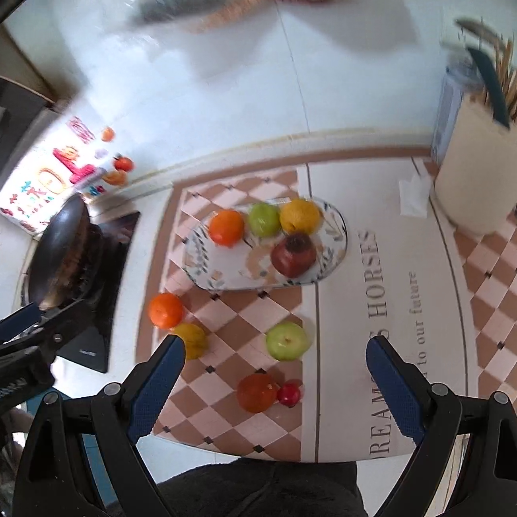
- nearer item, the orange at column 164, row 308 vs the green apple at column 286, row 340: the green apple
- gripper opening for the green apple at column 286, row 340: 52 millimetres
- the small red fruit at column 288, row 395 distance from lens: 293 millimetres
